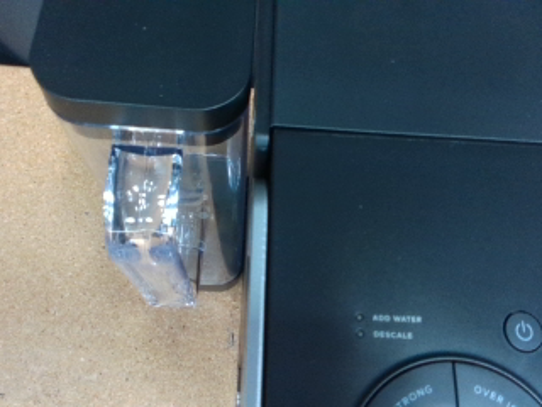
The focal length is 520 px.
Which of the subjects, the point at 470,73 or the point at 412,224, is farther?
the point at 470,73

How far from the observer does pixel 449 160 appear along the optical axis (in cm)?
18.0

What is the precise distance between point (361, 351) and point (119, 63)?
0.411 ft

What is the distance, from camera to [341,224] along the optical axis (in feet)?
0.55

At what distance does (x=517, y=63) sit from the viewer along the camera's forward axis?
19.9 centimetres

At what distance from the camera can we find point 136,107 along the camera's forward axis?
0.582 ft

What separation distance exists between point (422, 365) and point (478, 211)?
0.06m

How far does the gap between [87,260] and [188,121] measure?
1.048ft

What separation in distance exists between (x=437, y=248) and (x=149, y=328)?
33.5cm

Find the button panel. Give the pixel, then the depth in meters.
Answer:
(458, 382), 0.150 meters

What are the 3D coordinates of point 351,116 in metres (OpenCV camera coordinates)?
(0.025, -0.031, 0.183)

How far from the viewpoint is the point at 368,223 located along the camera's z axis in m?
0.17

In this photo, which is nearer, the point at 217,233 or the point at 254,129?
the point at 254,129

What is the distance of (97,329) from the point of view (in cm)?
44.1

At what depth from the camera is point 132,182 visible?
0.663 feet

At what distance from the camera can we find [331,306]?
156 millimetres

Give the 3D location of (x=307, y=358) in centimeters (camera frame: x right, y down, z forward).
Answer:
(0.8, 4.5, 15.0)

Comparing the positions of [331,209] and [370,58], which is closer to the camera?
[331,209]

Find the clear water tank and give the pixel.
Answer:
(156, 221)
